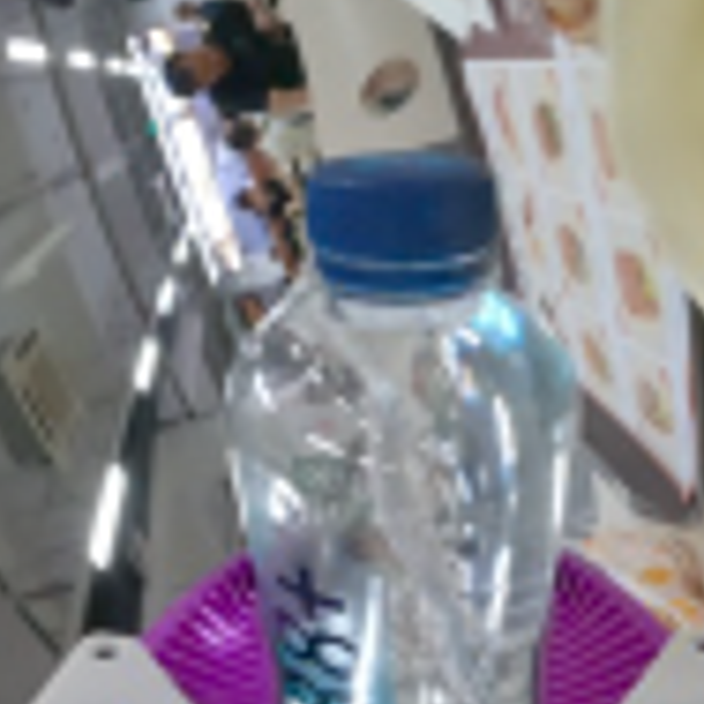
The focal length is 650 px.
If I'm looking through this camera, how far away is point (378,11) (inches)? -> About 23.5 in.
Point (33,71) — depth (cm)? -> That's 614.6 cm.
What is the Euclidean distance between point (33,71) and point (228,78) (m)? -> I'd say 5.259 m.
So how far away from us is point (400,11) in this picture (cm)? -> 59.3 cm.
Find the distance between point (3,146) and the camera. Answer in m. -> Close to 5.462 m.
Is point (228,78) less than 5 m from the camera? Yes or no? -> Yes.
